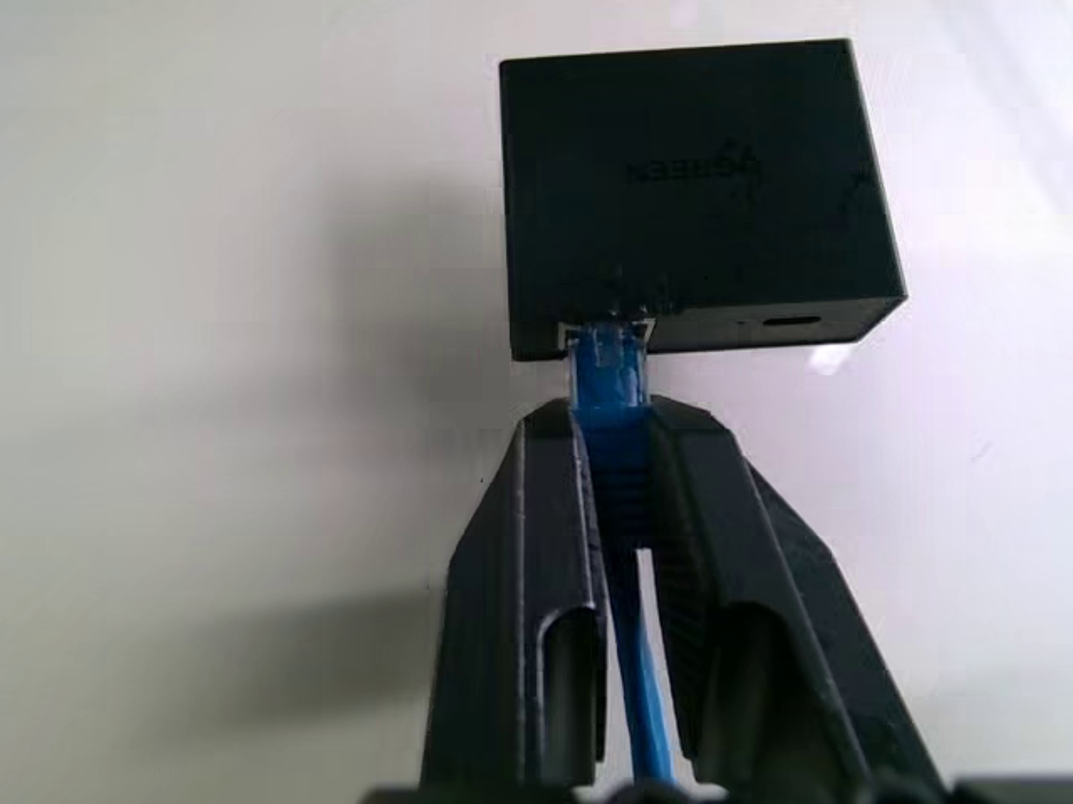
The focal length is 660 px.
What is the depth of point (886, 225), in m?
0.093
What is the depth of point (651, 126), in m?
0.097
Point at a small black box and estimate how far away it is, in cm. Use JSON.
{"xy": [694, 191], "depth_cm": 9.5}
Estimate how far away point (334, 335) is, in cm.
12.5
